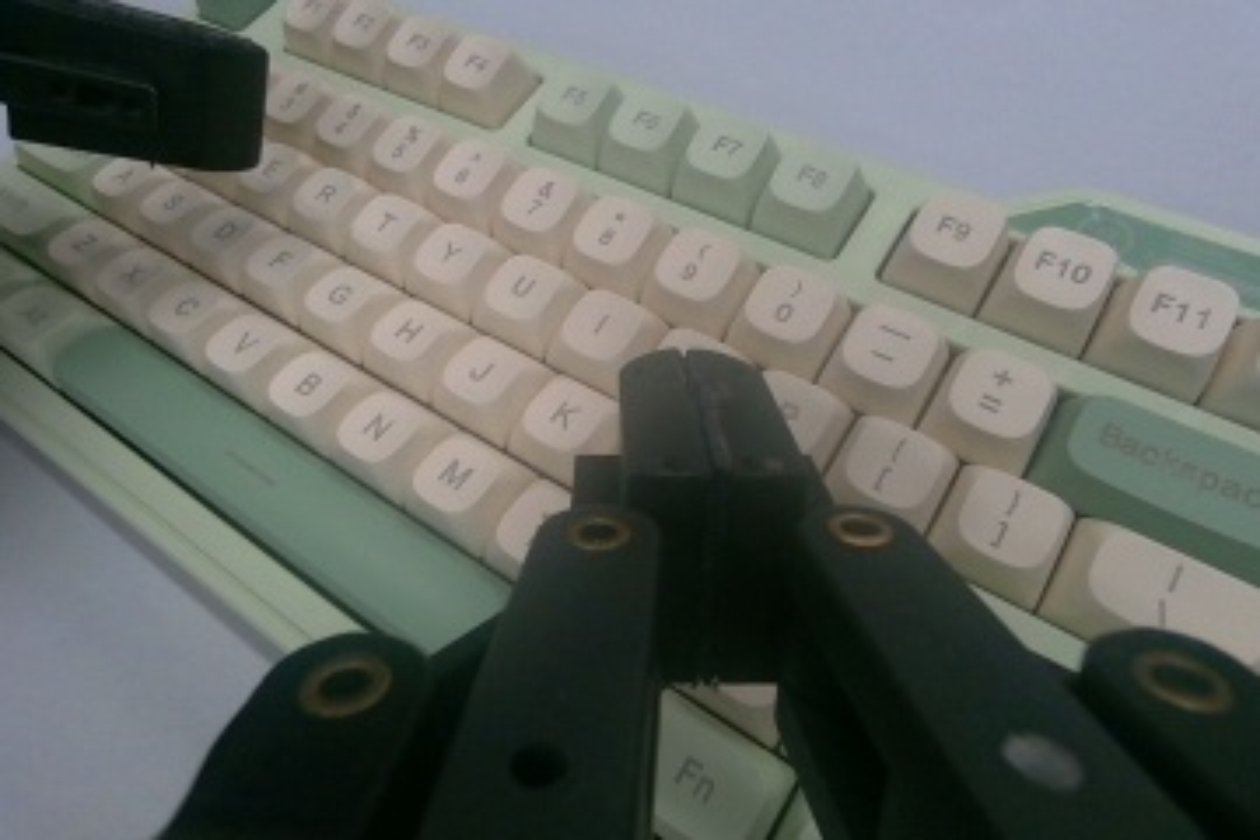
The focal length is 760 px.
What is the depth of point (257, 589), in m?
0.132
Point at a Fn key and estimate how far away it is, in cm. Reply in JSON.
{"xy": [698, 771], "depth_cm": 10.4}
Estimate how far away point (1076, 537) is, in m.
0.113
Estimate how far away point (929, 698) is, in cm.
5.4
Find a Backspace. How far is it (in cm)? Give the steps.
Position in the image: (1191, 474)
Edges: (1156, 538), (1200, 435)
Span in the image = √((1200 - 1156)² + (538 - 435)²) = 112 px
Physical span ≈ 1.7 cm
Distance = focal length · physical span / span in the image = 760 · 1.7 / 112 = 11.5 cm
